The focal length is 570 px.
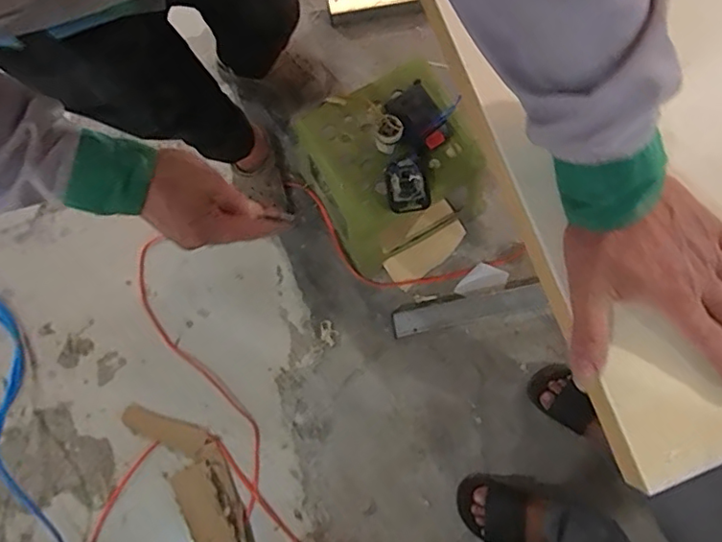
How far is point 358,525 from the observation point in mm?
1172

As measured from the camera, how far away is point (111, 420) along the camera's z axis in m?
1.25

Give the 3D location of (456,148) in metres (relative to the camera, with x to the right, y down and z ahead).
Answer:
(0.167, -0.211, 0.949)

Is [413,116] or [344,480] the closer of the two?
[413,116]

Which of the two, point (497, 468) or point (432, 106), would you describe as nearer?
point (432, 106)

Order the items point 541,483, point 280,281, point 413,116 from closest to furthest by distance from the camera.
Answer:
point 413,116 < point 541,483 < point 280,281

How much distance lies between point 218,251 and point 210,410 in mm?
324

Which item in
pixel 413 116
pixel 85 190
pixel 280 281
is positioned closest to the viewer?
pixel 85 190

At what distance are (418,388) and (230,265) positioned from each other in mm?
477

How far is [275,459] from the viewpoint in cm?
121.6

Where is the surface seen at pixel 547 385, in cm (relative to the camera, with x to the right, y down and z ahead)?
(38.3, 22.8, 117.1)

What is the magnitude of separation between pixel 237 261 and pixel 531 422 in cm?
70.1

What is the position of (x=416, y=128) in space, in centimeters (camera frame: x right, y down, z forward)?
(9.5, -24.0, 92.8)

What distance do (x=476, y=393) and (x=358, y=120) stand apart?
1.968 ft

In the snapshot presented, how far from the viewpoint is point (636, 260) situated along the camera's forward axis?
0.36 m

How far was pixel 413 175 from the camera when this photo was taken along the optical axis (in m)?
0.92

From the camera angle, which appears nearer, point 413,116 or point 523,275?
point 413,116

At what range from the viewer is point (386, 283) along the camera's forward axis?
48.94 inches

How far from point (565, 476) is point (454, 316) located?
37.5cm

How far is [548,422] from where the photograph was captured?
1.19 meters

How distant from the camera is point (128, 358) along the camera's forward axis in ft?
4.21

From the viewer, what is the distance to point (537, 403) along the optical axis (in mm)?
1176

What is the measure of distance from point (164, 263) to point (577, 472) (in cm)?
95.6
